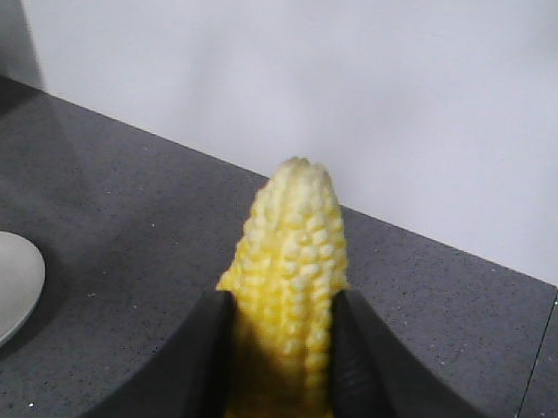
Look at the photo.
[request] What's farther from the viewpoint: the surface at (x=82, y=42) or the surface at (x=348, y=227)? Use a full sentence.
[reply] Of the surface at (x=82, y=42) and the surface at (x=348, y=227), the one with the larger depth is the surface at (x=82, y=42).
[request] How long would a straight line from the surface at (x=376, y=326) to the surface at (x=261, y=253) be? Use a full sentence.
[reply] In the real scene, the surface at (x=376, y=326) and the surface at (x=261, y=253) are separated by 2.8 centimeters, point to point.
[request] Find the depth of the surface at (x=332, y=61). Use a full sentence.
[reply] Looking through the camera, the surface at (x=332, y=61) is about 61.1 centimeters away.
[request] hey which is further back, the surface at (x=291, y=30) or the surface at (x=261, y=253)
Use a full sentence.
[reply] Measured from the camera, the farther of the surface at (x=291, y=30) and the surface at (x=261, y=253) is the surface at (x=291, y=30).
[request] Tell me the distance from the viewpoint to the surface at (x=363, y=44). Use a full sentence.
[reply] The surface at (x=363, y=44) lies at roughly 57.9 centimeters from the camera.
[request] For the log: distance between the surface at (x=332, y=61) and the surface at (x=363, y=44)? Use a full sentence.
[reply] distance from the surface at (x=332, y=61) to the surface at (x=363, y=44) is roughly 4.5 centimeters
